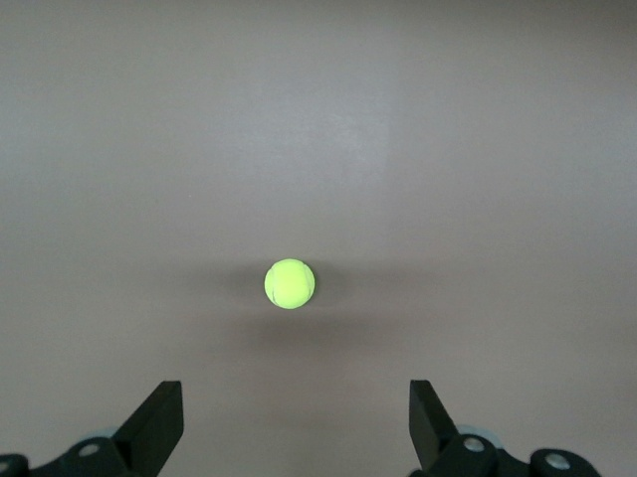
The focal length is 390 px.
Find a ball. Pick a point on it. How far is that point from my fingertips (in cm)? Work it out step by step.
Where the fingertips would meet: at (297, 388), depth ~ 16.4 cm
Ball: at (291, 284), depth ~ 47.5 cm
Ahead = object depth - fingertip depth = 47.5 - 16.4 = 31.1 cm
Right of the fingertips ~ -2.7 cm
Down from the fingertips ~ -1.1 cm
Total distance = sqrt(ahead**2 + right**2 + down**2) = sqrt(31.1**2 + (-2.7)**2 + (-1.1)**2) = 31.2 cm
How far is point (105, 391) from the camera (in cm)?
54.0
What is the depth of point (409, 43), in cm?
48.3
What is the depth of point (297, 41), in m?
0.48
